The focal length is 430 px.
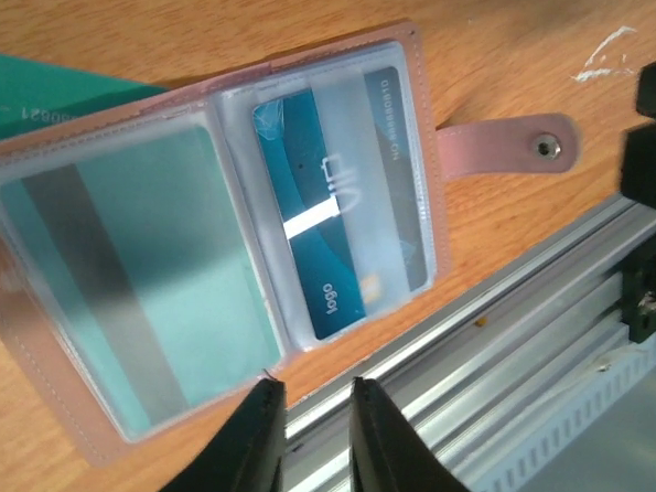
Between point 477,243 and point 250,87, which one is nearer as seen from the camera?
point 250,87

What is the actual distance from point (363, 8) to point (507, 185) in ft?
0.350

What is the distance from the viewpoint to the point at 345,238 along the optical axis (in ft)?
0.498

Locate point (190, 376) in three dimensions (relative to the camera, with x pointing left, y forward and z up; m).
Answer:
(0.045, 0.139, -0.043)

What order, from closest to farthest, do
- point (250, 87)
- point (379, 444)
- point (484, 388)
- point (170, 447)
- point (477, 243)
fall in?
point (379, 444) < point (250, 87) < point (170, 447) < point (477, 243) < point (484, 388)

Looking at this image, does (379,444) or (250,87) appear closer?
(379,444)

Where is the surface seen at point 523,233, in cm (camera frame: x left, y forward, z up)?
(-9.8, 21.9, 0.6)

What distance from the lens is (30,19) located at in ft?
0.335

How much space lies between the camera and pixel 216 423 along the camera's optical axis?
16.2 centimetres

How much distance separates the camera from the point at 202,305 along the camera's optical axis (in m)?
0.134

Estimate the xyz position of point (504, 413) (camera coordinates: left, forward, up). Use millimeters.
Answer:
(-103, 252, -97)

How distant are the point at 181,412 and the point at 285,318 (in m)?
0.046

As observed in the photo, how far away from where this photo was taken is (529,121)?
14.5 centimetres

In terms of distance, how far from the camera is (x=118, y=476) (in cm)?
14.9

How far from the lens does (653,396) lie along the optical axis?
346 millimetres

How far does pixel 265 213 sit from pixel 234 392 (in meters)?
0.065

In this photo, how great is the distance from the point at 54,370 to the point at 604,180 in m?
0.270

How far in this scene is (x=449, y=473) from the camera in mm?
58

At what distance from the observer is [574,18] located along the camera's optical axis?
0.193 meters

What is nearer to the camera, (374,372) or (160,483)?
(160,483)

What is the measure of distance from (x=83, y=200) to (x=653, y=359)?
38.9 cm

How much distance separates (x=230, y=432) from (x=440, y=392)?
0.578 ft

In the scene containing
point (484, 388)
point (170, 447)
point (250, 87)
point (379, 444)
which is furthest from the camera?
point (484, 388)
